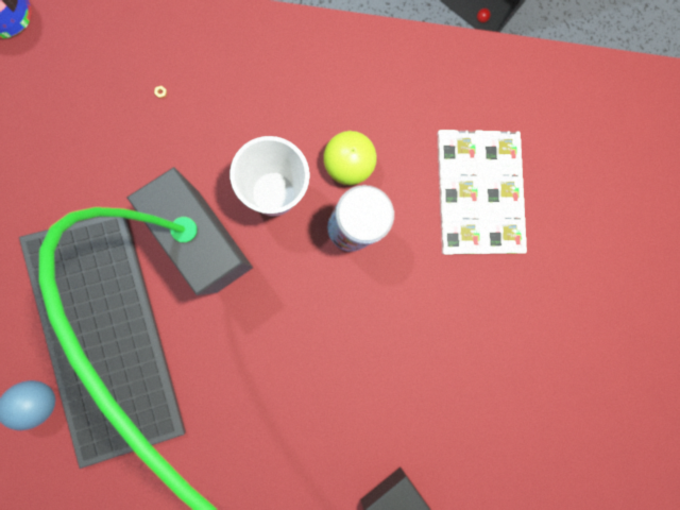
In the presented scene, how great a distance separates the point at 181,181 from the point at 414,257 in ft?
1.069

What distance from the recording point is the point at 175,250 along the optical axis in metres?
0.441

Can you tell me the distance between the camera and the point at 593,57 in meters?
0.654

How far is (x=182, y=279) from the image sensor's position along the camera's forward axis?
56.1 cm

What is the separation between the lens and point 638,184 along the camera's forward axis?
646mm

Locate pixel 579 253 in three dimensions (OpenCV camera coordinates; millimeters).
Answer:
(359, -2, 627)

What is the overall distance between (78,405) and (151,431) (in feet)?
0.312

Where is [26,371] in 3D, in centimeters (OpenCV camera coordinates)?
(-39.8, 14.8, 53.2)

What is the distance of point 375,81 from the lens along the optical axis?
0.611 metres

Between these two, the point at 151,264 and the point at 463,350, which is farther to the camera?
the point at 463,350

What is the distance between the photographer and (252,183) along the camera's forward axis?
562mm

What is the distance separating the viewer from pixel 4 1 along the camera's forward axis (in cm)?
51.3

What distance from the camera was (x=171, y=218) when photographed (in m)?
0.443

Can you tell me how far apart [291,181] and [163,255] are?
0.199 m

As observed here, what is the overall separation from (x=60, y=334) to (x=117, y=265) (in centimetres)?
33.6

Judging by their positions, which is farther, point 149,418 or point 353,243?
point 149,418

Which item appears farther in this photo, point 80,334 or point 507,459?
point 507,459
